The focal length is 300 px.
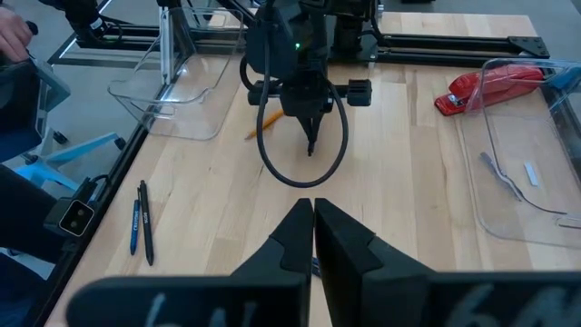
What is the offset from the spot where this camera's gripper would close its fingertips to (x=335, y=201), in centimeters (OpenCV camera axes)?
(5.8, 4.0, 33.8)

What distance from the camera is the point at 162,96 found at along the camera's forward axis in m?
0.603

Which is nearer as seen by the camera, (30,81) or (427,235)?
(427,235)

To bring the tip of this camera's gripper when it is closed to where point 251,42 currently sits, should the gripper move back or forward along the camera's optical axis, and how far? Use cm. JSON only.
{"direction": "forward", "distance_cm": 22.0}

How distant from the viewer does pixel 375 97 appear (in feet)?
1.827

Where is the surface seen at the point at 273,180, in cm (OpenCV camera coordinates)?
(-2.5, 2.9, 47.4)

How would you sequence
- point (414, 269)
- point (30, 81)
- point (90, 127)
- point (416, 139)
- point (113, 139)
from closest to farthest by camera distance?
point (414, 269) → point (416, 139) → point (30, 81) → point (113, 139) → point (90, 127)

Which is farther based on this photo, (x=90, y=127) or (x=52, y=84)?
(x=90, y=127)

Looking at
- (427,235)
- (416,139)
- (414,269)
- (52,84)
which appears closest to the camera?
(414,269)

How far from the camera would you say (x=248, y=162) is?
1.633 feet

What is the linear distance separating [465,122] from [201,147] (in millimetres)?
463

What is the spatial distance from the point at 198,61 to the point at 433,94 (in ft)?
1.624

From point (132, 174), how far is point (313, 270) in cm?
34.1

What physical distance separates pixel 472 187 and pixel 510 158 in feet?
0.296

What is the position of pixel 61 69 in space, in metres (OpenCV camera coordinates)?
(-1.536, -0.623, 1.968)

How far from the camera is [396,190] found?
1.474ft

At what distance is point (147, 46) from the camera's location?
2.257ft

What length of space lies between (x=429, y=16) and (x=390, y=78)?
23.2 centimetres

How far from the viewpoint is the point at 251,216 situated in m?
0.443

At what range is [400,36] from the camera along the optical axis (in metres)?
0.619

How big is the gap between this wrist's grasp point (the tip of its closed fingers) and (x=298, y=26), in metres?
0.268

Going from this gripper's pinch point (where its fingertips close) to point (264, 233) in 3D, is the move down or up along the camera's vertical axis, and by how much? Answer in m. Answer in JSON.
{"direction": "down", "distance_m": 0.085}

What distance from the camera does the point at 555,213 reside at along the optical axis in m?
0.412

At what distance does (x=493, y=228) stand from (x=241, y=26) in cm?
60.0

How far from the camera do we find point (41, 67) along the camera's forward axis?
1.069m

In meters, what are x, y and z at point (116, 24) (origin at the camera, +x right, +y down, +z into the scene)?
(-0.410, -0.325, 0.694)
